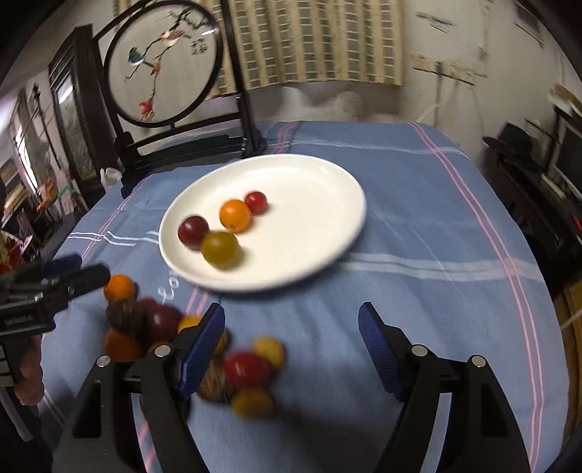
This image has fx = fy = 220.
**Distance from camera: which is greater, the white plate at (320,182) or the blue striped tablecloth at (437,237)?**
The white plate

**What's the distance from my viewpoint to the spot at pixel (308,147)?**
43.7 centimeters

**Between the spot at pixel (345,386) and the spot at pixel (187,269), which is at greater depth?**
The spot at pixel (187,269)

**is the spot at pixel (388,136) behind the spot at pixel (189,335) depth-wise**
Yes

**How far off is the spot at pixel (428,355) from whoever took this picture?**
6.6 centimeters

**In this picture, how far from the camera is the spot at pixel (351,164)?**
36.9 centimeters

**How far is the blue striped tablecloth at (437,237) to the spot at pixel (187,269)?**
28.5 centimeters

